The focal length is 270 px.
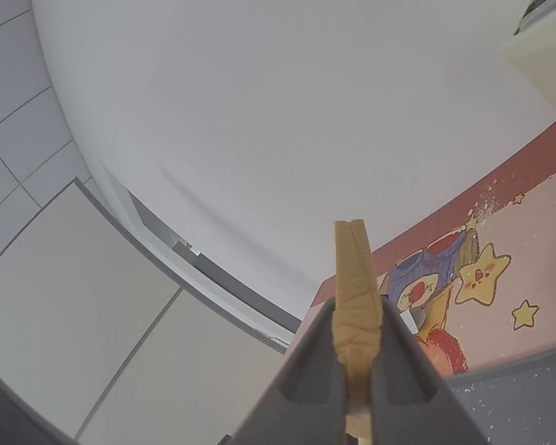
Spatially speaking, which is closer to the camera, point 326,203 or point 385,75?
point 385,75

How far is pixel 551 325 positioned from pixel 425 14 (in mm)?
371

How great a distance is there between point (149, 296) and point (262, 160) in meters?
0.62

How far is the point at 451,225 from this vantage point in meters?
0.40

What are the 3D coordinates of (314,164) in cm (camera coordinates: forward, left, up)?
(58.5, -7.7, 12.5)

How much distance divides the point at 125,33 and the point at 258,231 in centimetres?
77.9

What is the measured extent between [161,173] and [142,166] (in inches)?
8.28

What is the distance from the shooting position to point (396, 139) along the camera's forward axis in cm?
41.3

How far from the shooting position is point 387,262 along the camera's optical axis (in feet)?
1.91

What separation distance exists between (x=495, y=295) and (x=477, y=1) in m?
0.35

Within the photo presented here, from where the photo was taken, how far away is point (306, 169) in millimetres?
614

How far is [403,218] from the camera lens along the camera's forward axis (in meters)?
0.55

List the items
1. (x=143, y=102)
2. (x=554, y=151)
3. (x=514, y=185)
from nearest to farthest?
(x=554, y=151) → (x=514, y=185) → (x=143, y=102)

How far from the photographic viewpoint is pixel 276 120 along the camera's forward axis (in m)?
0.55

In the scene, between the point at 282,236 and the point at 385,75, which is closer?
the point at 385,75

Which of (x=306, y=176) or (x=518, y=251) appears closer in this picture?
(x=518, y=251)

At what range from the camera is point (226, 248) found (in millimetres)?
1453

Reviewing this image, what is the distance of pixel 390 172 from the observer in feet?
1.56

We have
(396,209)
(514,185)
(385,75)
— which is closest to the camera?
(514,185)

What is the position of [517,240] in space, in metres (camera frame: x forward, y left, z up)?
(0.234, -0.263, -0.035)

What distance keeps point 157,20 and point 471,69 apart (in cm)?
67.9

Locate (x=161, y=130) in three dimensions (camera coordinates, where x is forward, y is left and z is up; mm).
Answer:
(916, 416, 296)

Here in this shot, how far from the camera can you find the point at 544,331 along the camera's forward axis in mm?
156
